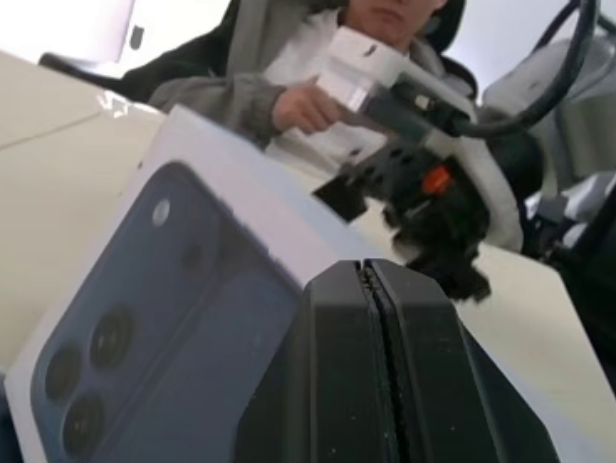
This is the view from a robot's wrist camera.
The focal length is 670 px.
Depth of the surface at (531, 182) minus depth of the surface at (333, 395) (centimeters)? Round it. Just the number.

28

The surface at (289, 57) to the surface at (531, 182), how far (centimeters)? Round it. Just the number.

68

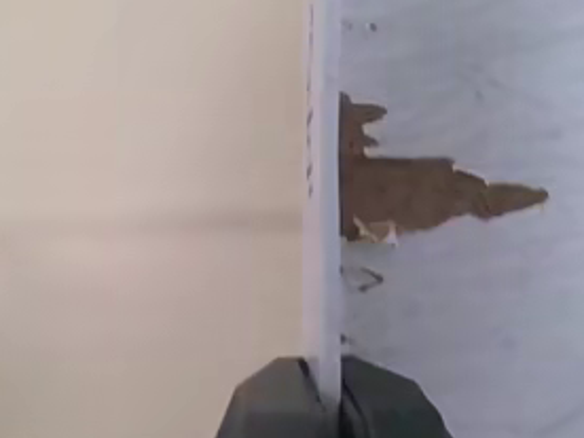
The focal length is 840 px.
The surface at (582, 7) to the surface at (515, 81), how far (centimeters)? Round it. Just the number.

2

